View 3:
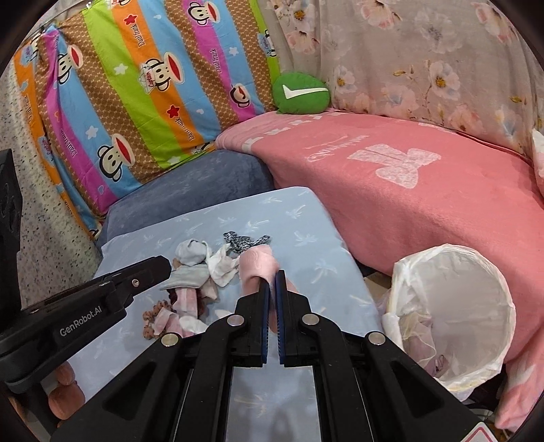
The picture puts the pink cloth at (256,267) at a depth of 12.3 centimeters.
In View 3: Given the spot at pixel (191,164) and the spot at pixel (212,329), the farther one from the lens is the spot at pixel (191,164).
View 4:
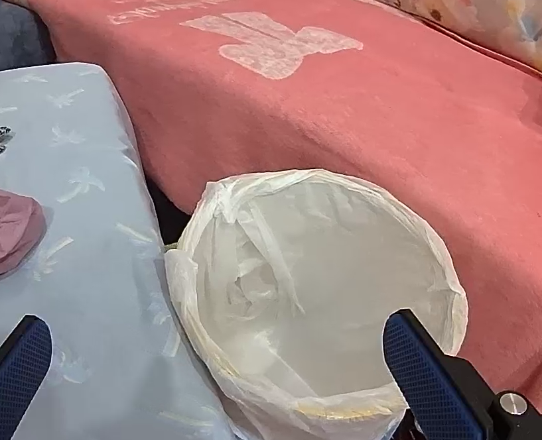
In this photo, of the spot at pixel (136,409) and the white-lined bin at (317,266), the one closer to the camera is the spot at pixel (136,409).
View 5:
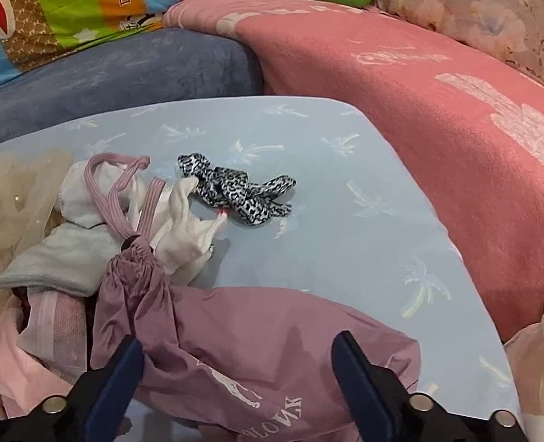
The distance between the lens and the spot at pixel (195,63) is 59.0 centimeters.
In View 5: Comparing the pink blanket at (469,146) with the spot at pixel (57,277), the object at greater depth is the pink blanket at (469,146).
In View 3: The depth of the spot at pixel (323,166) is 53.5 centimeters.
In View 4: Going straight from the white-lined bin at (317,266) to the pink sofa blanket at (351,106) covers 19.6 centimeters.
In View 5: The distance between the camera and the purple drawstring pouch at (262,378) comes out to 11.4 centimeters.
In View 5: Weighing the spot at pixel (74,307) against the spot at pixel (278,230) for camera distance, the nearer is the spot at pixel (74,307).
